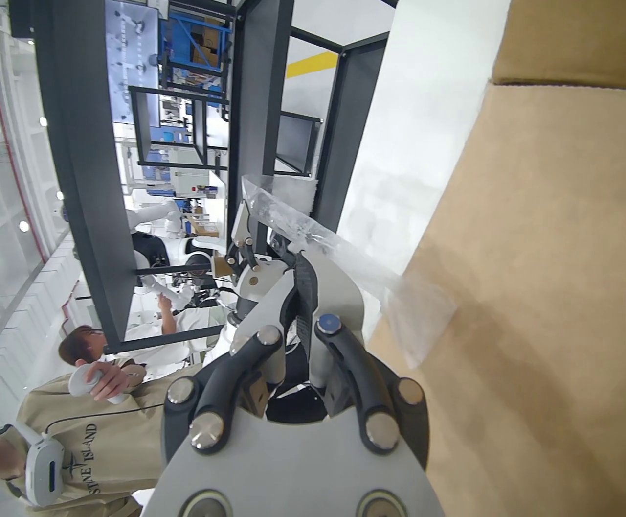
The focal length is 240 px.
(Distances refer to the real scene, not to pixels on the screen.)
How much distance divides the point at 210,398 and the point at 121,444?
799mm

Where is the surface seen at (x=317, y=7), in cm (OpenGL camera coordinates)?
(9.8, 164.8, -138.9)

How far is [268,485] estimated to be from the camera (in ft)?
0.158

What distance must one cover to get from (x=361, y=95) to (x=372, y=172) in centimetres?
48.3

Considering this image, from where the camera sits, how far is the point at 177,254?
1.381 m

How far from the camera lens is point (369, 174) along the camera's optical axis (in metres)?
0.374

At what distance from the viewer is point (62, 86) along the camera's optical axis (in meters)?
0.310

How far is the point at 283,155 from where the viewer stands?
1.703 metres

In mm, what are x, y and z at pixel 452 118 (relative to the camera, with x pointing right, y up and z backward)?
(168, 159, -248)

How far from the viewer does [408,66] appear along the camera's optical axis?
0.288 meters

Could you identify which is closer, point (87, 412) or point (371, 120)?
point (371, 120)

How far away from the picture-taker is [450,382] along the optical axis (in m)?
0.103

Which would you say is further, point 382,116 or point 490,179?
point 382,116

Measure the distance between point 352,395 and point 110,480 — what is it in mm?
851

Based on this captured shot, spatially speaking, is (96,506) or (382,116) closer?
(382,116)

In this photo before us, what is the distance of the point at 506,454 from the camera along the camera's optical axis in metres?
0.082

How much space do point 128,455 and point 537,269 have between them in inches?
33.97
